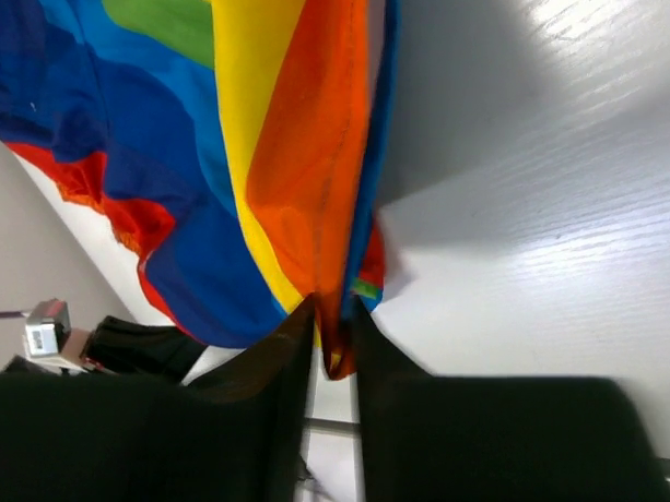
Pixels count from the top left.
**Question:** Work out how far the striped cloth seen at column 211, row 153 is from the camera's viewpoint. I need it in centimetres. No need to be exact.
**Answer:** ~26 centimetres

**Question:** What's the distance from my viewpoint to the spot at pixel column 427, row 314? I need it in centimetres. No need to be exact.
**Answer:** ~25 centimetres

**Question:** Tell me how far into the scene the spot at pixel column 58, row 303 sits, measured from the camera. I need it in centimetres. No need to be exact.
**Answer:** ~44 centimetres

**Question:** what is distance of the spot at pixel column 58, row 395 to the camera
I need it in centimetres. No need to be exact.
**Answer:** ~3 centimetres

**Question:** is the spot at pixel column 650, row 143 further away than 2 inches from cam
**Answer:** yes

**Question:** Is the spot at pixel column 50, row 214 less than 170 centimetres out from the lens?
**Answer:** yes

